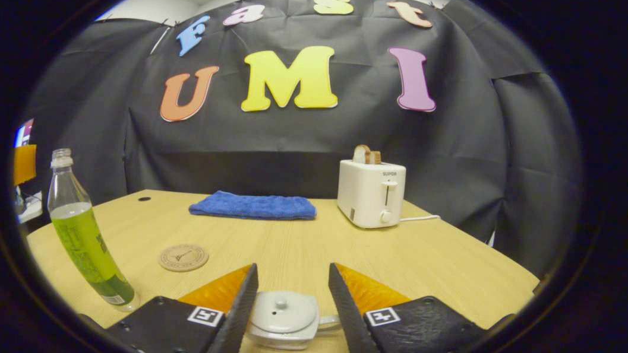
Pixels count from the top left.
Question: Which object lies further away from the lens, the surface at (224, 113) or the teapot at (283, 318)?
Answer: The surface at (224, 113).

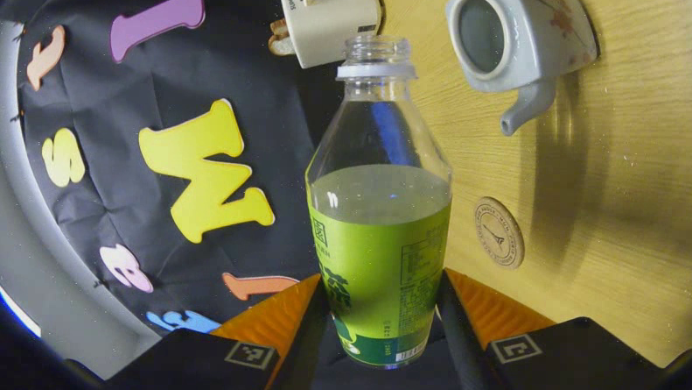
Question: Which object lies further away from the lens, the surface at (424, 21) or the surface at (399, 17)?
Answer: The surface at (399, 17).

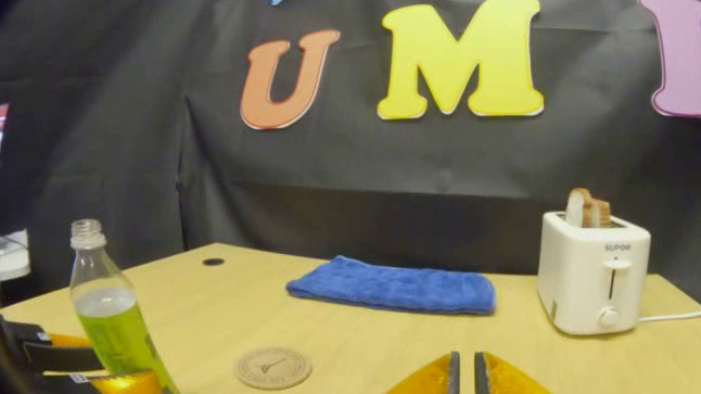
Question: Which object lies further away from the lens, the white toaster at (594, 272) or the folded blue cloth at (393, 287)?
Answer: The folded blue cloth.

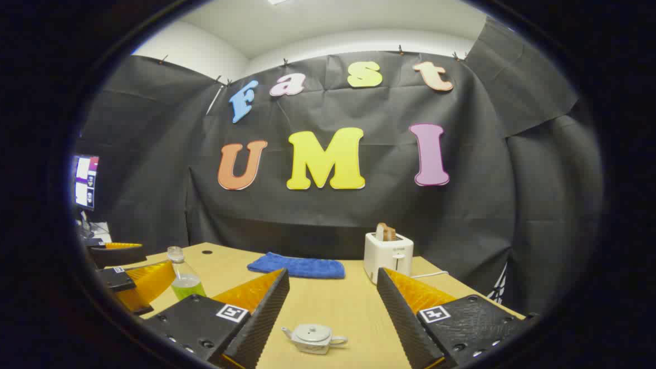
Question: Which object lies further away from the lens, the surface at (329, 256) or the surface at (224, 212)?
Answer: The surface at (224, 212).

